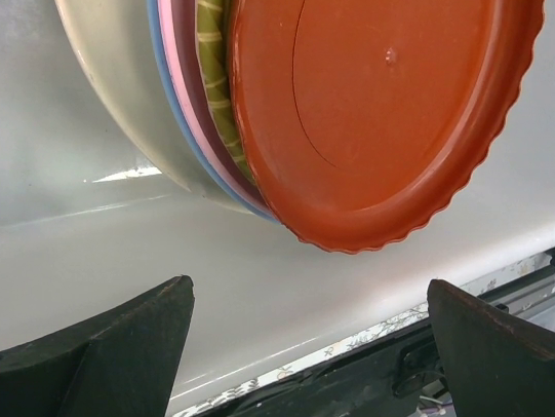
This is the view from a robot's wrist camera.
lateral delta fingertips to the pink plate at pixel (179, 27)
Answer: Left 39 millimetres.
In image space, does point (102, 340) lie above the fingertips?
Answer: No.
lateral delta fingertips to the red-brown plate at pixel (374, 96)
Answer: Right 28 millimetres.
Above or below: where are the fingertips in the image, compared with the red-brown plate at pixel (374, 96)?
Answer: Below.
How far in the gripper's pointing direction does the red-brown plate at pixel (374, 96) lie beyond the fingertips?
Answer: 81 millimetres.
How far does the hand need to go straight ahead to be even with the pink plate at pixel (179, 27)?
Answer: 42 millimetres.
